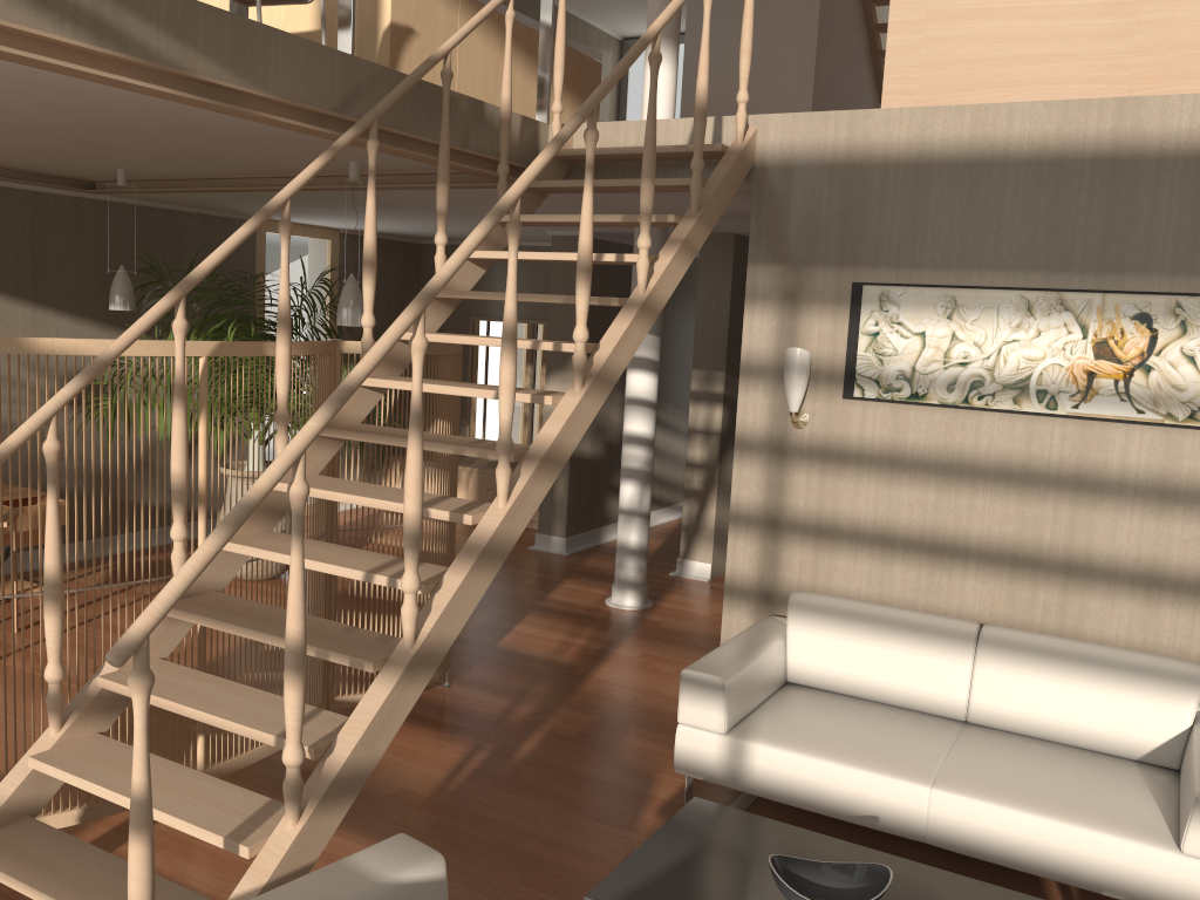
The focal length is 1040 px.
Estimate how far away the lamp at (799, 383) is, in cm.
445.0
